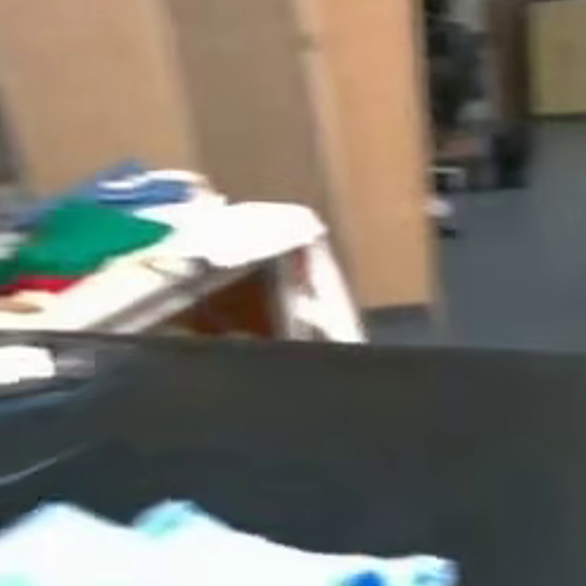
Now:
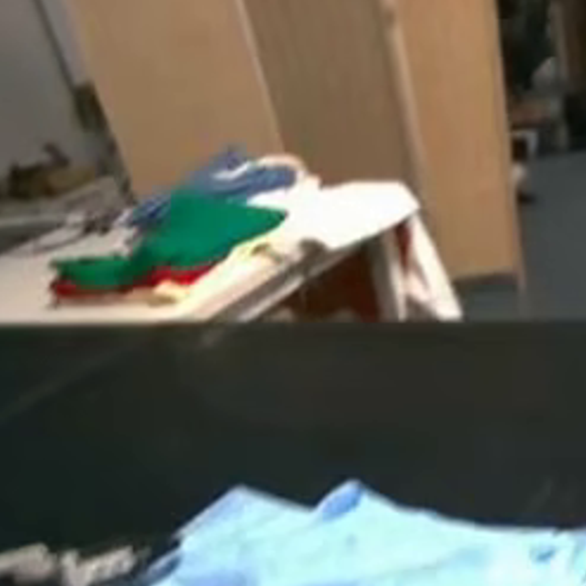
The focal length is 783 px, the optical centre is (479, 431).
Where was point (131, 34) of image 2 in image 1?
[37, 37]
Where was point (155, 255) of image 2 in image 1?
[27, 261]
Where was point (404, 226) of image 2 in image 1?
[304, 249]
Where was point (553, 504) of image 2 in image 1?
[401, 535]
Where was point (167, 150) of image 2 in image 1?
[70, 159]
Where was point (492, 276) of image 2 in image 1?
[405, 307]
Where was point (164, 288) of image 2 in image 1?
[30, 296]
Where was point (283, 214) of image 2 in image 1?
[167, 228]
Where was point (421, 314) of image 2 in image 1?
[316, 337]
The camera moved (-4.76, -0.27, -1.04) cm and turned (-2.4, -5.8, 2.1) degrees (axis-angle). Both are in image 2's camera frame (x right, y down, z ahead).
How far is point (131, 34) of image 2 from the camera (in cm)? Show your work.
Match in image 1: (37, 37)
Lens distortion: too large to triangulate
Depth by eye ≈ 224.0 cm
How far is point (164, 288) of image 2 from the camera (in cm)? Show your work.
Match in image 1: (30, 296)
Lens distortion: small
Without the rotation = (30, 296) rotated by (2.4, 5.8, -2.1) degrees = (122, 284)
Parallax in x = 122 - 164 = -42 px
Pixels from centre = 122 - 479 = -357 px
Depth = (focal length × move right - pixels from centre × move ahead) / parallax = (783 × (-4.76) - (-357) × (-1.04)) / (-42) = (-3727.08 - 371.28) / (-42) = -4098.36 / (-42) = 97.6 cm
